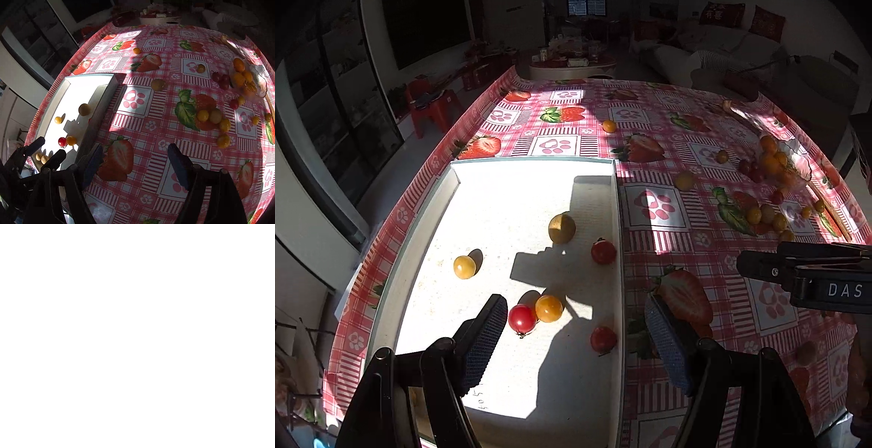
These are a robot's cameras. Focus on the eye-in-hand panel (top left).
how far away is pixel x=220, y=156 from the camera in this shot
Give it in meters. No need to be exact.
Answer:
0.12 m.
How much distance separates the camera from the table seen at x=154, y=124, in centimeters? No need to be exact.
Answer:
18 cm.
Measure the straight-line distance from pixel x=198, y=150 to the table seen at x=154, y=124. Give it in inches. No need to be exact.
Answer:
3 in.
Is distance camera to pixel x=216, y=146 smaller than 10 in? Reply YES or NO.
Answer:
YES.
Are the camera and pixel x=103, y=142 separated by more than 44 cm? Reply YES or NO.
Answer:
NO.
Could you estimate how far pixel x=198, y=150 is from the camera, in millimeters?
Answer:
140 mm.
